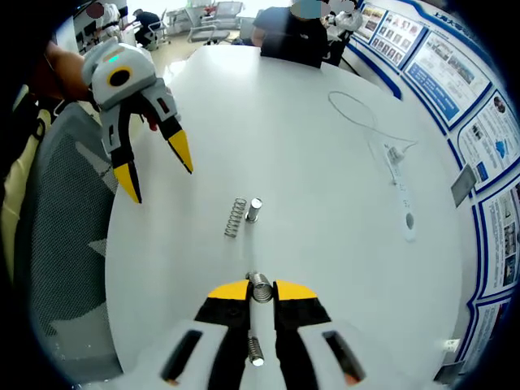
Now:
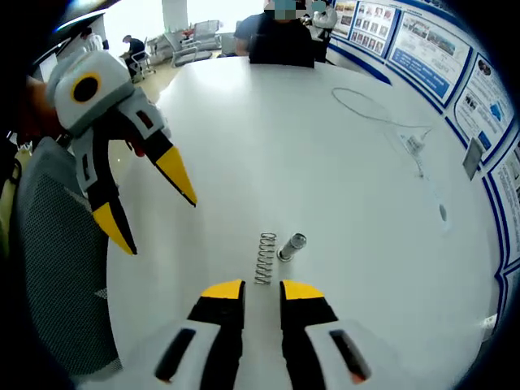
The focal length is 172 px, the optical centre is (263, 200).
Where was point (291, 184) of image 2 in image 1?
[267, 166]
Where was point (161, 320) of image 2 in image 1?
[148, 257]
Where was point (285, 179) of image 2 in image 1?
[264, 162]
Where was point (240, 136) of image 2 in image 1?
[236, 122]
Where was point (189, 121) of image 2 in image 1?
[196, 103]
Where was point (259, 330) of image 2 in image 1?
[222, 273]
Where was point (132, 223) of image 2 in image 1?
[138, 180]
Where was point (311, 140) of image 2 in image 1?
[294, 134]
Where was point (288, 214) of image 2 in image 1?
[260, 189]
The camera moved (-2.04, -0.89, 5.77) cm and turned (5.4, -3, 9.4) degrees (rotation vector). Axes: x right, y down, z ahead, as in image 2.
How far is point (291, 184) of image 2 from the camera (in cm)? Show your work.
In image 1: (267, 166)
Lens distortion: small
Without the rotation = (267, 166) rotated by (-5.4, 3, -9.4) degrees = (272, 182)
Disparity in x = 272 - 291 = -19 px
Pixels from centre = 272 - 263 = 9 px
Depth = (focal length × move right - pixels from centre × move ahead) / disparity = (172 × (-2.04) - 9 × 5.77) / (-19) = (-350.88 - 51.93) / (-19) = -402.81 / (-19) = 21.2 cm
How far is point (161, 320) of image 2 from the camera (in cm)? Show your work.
In image 1: (148, 257)
Lens distortion: too large to triangulate
Depth ≈ 12.2 cm
